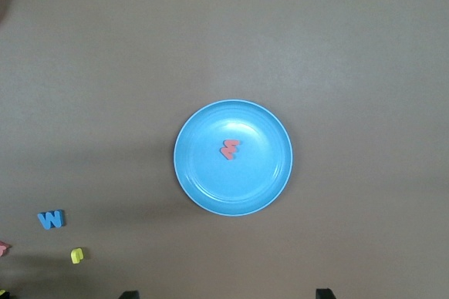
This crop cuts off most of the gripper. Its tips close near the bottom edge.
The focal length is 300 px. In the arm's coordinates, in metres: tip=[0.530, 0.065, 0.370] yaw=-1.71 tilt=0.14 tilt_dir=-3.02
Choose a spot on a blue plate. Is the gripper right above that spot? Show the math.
Blue plate: pixel (234, 155)
Going straight down, the gripper lands at: (232, 167)
Offset right in the image ≈ 0.004 m
Offset up in the image ≈ 0.021 m
Image right, in the arm's axes = (cos(yaw), sin(yaw)) = (cos(-1.71), sin(-1.71)) = (-0.139, -0.990)
Image up, in the arm's axes = (-sin(yaw), cos(yaw)) = (0.990, -0.139)
Move = offset right · image right + offset up · image up = 0.004 · (-0.139, -0.990) + 0.021 · (0.990, -0.139) = (0.020, -0.007) m
Target = tip + move = (0.530, 0.065) + (0.020, -0.007) = (0.550, 0.058) m
Length of the move = √(0.020² + (-0.007)²) = 0.021 m
Lined up (within 0.02 m)? 0.021 ≥ 0.02, so no
